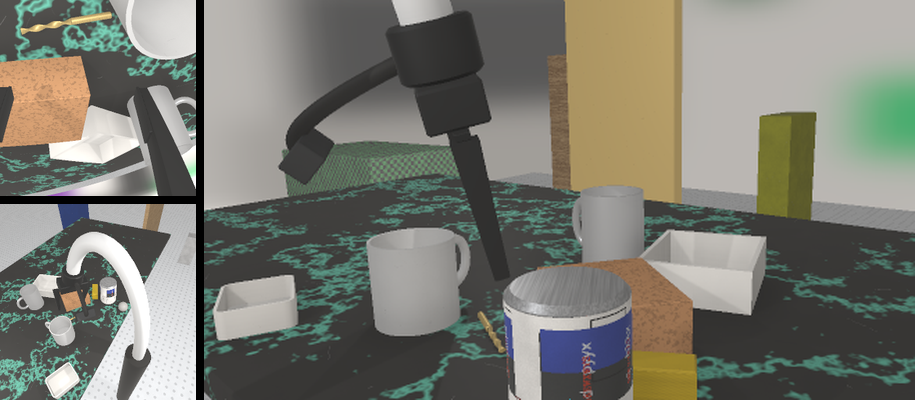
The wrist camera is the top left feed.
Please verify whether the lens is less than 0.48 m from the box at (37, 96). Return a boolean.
True

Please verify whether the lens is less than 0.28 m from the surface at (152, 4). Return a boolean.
True

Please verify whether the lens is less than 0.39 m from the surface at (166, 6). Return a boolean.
True

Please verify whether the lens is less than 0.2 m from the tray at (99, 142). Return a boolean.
False

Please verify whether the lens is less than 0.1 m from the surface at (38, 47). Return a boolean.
False

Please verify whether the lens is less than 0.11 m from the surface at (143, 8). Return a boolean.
False

